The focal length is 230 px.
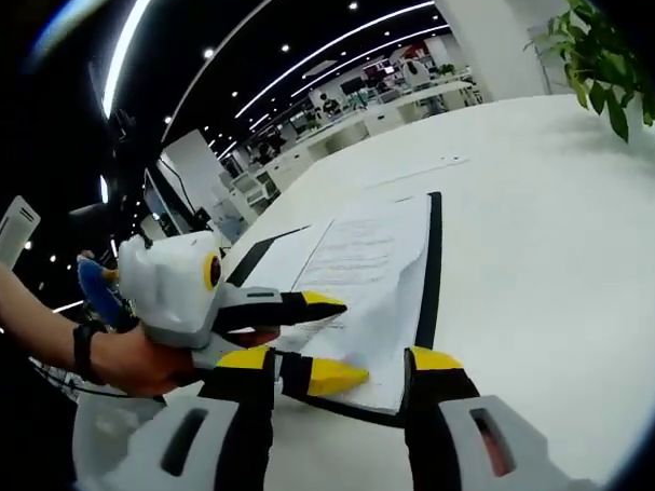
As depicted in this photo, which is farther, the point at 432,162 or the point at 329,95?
the point at 329,95

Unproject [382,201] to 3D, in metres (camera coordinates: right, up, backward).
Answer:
(0.101, 0.082, -0.405)

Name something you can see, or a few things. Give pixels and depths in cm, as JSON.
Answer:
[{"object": "folder", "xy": [433, 259], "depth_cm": 22.9}]

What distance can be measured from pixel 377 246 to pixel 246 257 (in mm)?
392

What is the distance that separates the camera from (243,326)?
196 millimetres

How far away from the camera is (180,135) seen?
389.0 cm

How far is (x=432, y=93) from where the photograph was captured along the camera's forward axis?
182.1 centimetres

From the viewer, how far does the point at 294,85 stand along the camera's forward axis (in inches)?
191.37

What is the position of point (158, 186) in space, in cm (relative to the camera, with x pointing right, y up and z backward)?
(-47.5, 16.9, -49.4)

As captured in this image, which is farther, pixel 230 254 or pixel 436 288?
pixel 230 254

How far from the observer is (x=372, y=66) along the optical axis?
3.71 m

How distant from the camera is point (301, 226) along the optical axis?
1.715 ft

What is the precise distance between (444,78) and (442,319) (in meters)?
5.38

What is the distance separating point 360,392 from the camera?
0.15 meters

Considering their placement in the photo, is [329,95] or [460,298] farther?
[329,95]

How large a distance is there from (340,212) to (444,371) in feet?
1.36

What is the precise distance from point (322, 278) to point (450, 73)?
5662 millimetres

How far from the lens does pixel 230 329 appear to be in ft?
0.61
